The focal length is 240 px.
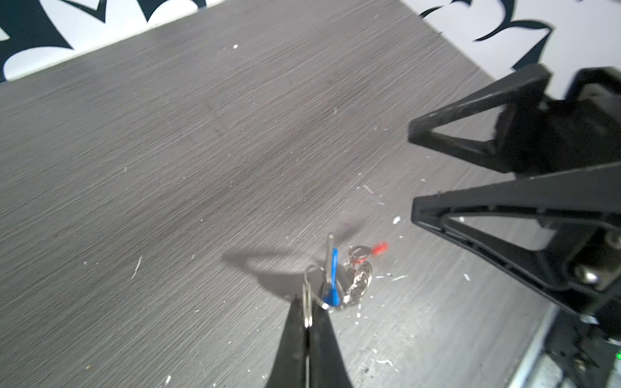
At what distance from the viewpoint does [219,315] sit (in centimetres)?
28.4

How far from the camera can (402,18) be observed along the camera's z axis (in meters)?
0.513

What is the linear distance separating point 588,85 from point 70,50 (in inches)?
24.78

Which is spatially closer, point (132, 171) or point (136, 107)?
point (132, 171)

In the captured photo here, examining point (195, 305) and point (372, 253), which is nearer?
point (195, 305)

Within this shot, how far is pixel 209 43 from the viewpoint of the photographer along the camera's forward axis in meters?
0.415

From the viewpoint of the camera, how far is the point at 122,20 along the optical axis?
39.5 cm

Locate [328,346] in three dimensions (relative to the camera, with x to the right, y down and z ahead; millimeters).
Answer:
(5, 40, 72)

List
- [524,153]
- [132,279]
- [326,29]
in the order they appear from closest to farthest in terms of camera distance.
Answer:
[524,153], [132,279], [326,29]

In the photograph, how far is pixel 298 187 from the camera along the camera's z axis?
1.144 ft

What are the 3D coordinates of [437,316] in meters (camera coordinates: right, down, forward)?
(0.160, 0.144, 0.320)

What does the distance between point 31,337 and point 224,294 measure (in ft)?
0.626

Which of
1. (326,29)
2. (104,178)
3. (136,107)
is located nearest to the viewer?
(104,178)

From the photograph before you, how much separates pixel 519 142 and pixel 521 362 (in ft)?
0.983

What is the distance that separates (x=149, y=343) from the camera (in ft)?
0.875

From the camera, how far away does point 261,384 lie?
27.0 centimetres

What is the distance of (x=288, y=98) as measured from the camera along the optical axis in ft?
1.307

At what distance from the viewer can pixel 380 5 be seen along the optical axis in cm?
51.8

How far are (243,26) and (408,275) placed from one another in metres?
0.488

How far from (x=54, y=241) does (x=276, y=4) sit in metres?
0.515

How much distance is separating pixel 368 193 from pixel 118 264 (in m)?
0.330

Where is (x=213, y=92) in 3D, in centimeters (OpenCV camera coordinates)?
(-15.8, -15.5, 38.1)

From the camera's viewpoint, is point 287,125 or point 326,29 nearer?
point 287,125
